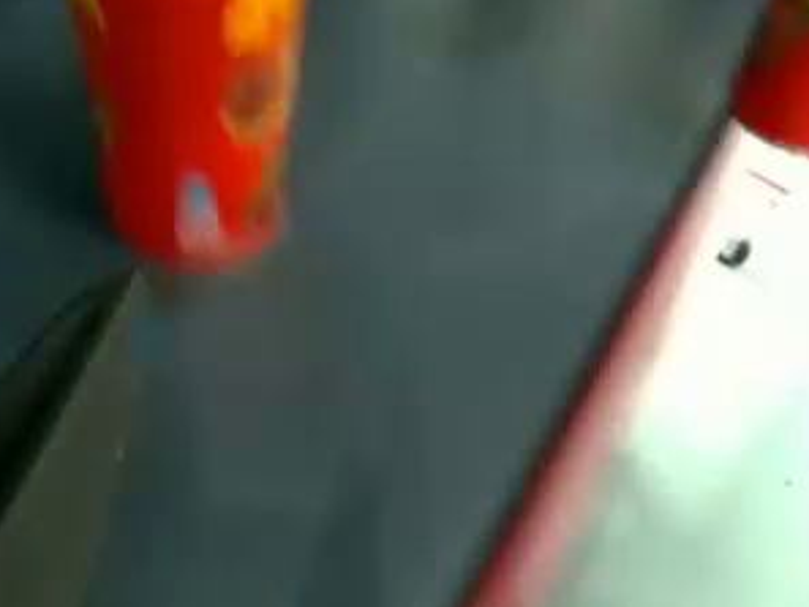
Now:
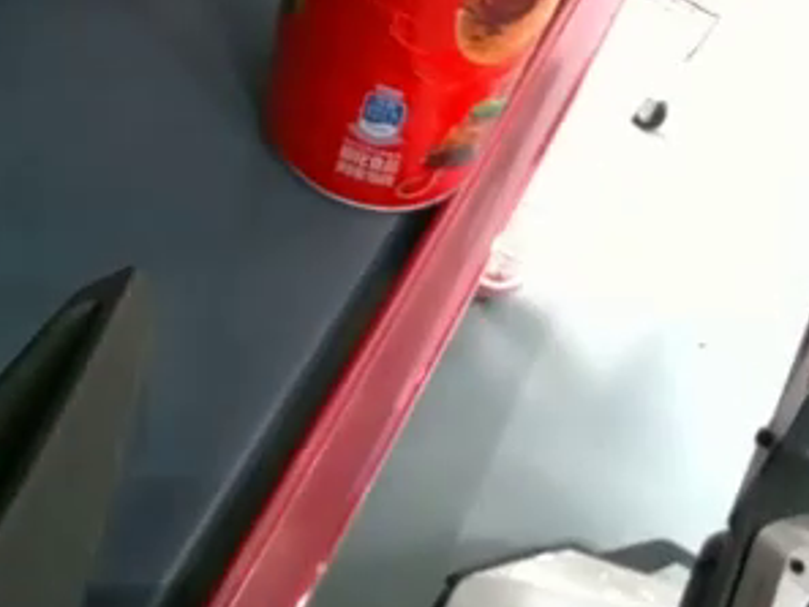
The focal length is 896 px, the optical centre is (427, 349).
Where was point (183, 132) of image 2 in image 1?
[341, 427]
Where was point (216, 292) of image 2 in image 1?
[367, 575]
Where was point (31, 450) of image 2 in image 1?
on the gripper
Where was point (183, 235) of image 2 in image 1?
[341, 522]
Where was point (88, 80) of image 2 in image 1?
[266, 382]
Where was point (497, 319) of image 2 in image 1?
hidden
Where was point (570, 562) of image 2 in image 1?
out of view
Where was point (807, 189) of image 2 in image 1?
out of view
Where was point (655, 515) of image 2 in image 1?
out of view
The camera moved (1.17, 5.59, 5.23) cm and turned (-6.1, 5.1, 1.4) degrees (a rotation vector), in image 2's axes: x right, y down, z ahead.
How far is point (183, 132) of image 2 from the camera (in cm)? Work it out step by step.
Same point in image 1: (341, 427)
Lens distortion: small
Corrected for the turn = (341, 427) rotated by (6.1, -5.1, -1.4) degrees = (261, 335)
Parallax in y = 335 − 132 = 203 px
Pixels from centre = 335 − 349 = -14 px
Depth = (focal length × move down − pixels from centre × move ahead) ÷ parallax = (896 × 5.59 − (-14) × 5.23) ÷ 203 = (5008.64 − (-73.22)) ÷ 203 = 5081.86 ÷ 203 = 25.0 cm
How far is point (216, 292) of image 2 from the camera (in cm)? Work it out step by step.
Same point in image 1: (367, 575)
Lens distortion: small
Corrected for the turn = (367, 575) rotated by (6.1, -5.1, -1.4) degrees = (293, 480)
Parallax in y = 480 − 292 = 188 px
Pixels from centre = 480 − 349 = 131 px
Depth = (focal length × move down − pixels from centre × move ahead) ÷ parallax = (896 × 5.59 − 131 × 5.23) ÷ 188 = (5008.64 − 685.13) ÷ 188 = 4323.51 ÷ 188 = 23.0 cm
